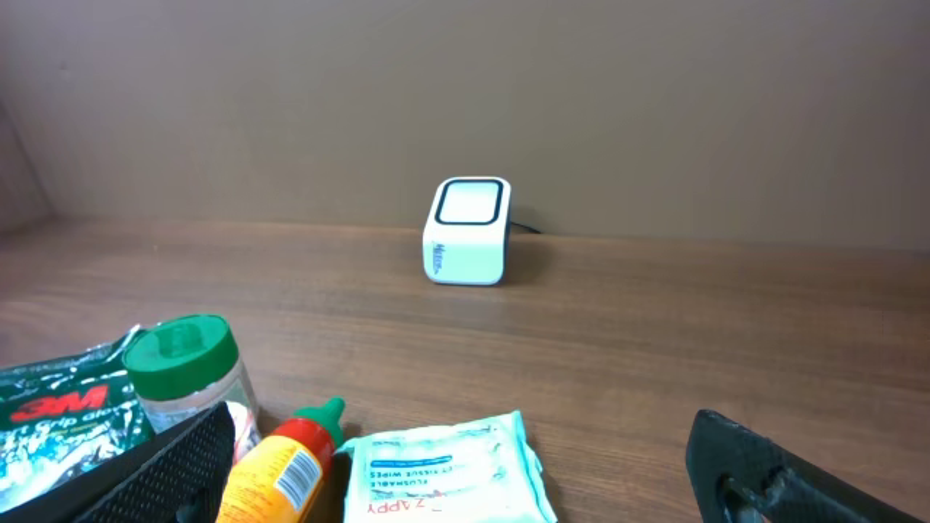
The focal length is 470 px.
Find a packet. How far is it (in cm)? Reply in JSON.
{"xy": [454, 472], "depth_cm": 27.4}
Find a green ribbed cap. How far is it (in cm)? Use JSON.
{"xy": [182, 356], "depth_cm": 29.9}
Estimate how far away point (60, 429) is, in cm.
33.9
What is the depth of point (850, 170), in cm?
50.8
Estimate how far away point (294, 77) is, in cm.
63.7
